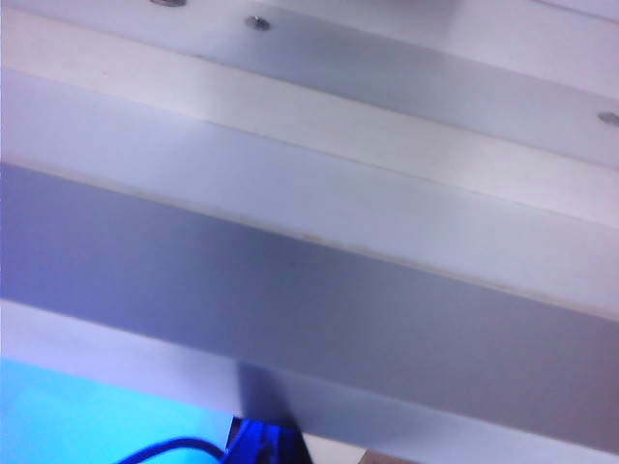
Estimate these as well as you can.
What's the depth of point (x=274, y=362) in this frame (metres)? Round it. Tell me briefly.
Point (x=274, y=362) appears at a camera distance of 0.09m.

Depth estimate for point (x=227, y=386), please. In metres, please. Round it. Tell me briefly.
Along the camera's viewing axis, point (x=227, y=386) is 0.09m out.

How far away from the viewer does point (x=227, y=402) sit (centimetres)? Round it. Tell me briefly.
Point (x=227, y=402) appears at a camera distance of 9cm.

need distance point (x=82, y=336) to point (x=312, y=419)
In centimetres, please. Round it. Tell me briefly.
Straight-line distance, point (x=82, y=336) to point (x=312, y=419): 5cm.

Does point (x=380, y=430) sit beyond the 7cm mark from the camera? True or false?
true

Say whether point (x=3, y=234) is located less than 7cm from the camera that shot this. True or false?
false

